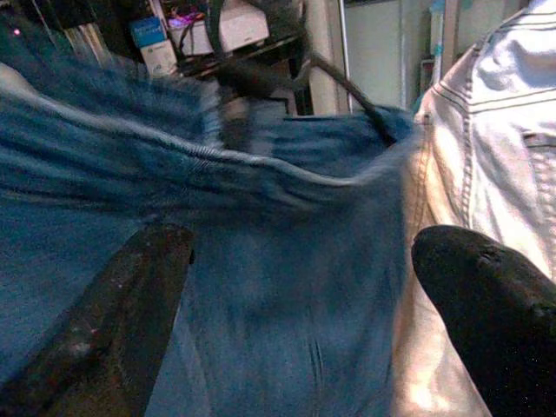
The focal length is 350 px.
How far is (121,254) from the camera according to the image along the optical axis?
7.4 cm

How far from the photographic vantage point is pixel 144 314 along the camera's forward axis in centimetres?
6.9

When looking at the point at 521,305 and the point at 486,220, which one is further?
the point at 486,220

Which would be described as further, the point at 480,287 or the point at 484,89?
the point at 484,89

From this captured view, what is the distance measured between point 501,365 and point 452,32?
131.5cm

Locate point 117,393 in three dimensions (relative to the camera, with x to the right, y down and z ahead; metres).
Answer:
(-0.028, 0.033, 0.060)

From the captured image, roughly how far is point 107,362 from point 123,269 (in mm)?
18

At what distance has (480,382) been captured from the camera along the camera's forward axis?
0.076 m

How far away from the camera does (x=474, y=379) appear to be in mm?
78

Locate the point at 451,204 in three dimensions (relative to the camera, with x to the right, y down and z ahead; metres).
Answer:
(0.136, -0.001, 0.273)

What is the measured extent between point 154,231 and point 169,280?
12mm

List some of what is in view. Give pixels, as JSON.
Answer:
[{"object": "hanger", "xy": [334, 73]}]

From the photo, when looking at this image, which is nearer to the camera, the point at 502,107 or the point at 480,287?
the point at 480,287

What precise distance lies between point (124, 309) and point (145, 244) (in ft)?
0.065

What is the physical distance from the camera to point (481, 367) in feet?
0.245

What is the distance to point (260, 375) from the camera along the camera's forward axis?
0.199m

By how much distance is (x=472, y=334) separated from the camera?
3.05 inches

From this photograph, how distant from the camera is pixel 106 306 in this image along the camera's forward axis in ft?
0.199
